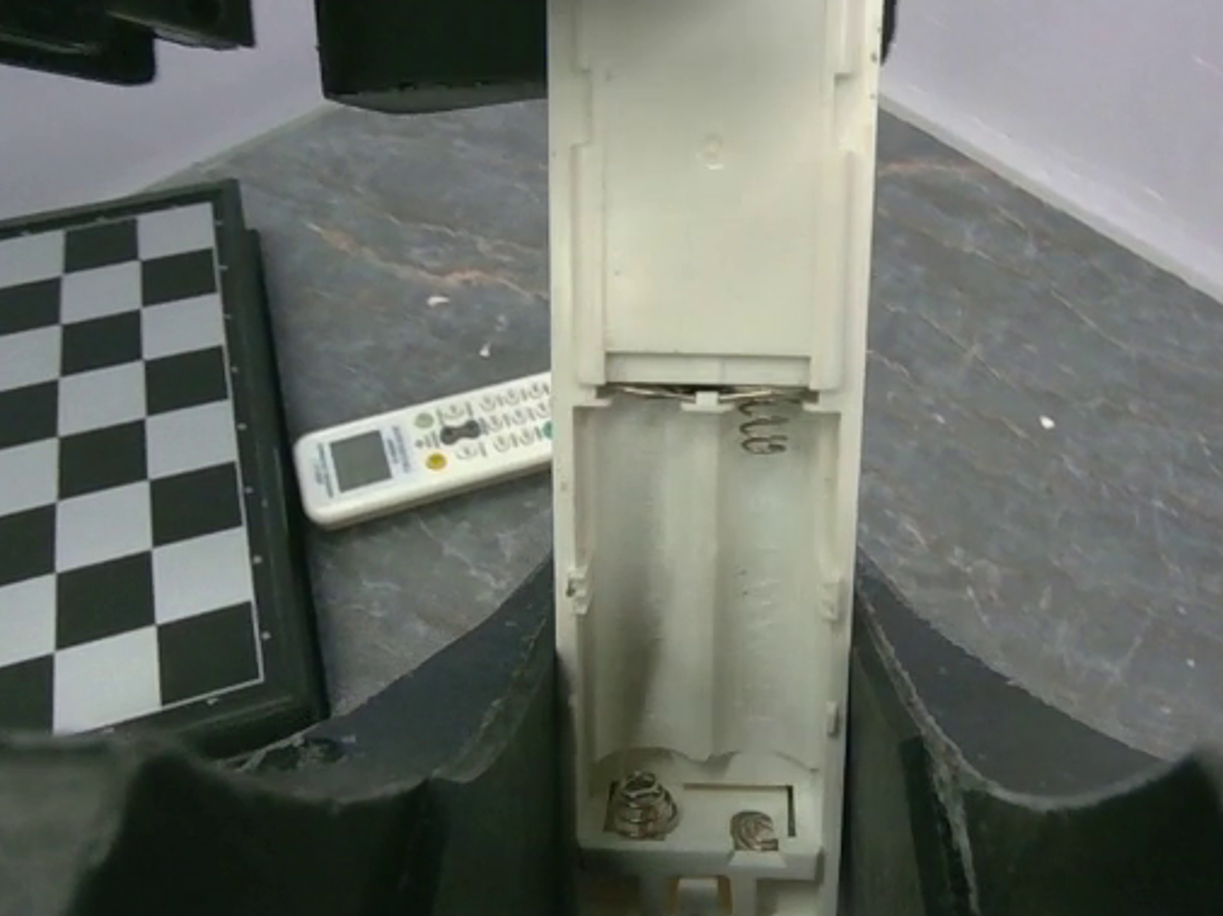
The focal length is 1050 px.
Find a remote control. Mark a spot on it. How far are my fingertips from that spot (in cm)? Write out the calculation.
Where the fingertips would meet: pixel (706, 551), depth: about 15.0 cm
Remote control: pixel (714, 165), depth: about 9.3 cm
Forward = object depth - fingertip depth = 9.3 - 15.0 = -5.7 cm
Right of the fingertips: about 0.1 cm
Down from the fingertips: about -4.1 cm
Total distance = sqrt(forward^2 + right^2 + down^2) = sqrt((-5.7)^2 + 0.1^2 + (-4.1)^2) = 7.0 cm
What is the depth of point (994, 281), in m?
0.590
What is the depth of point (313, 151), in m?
0.631
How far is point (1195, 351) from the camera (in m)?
0.563
